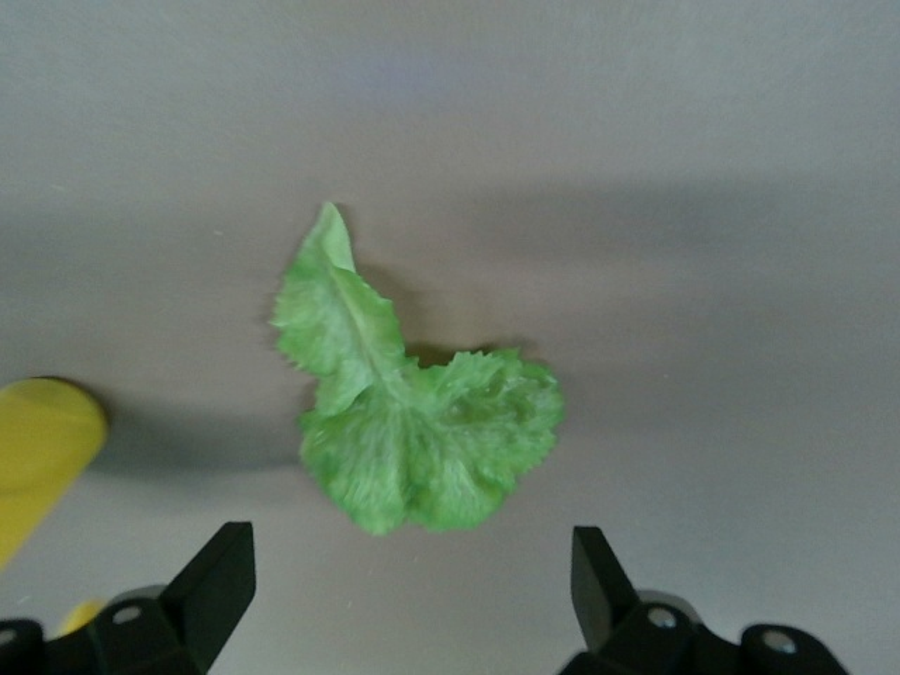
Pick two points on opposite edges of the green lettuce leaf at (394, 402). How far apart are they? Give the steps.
Physical size ≈ 14.9 cm
Endpoints: (273, 309), (511, 492)
Size in pixels = sqrt((511 - 273)^2 + (492 - 309)^2) = 300 px
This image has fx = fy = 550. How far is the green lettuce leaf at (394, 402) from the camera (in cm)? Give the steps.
Depth = focal length * physical size / size in pixels = 550 * 14.9 / 300 = 27.3 cm
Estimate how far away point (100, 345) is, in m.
0.238
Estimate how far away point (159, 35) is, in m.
0.195
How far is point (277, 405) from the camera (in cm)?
25.7
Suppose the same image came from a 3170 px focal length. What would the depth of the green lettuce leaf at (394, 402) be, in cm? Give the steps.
Depth = focal length * physical size / size in pixels = 3170 * 14.9 / 300 = 157.4 cm
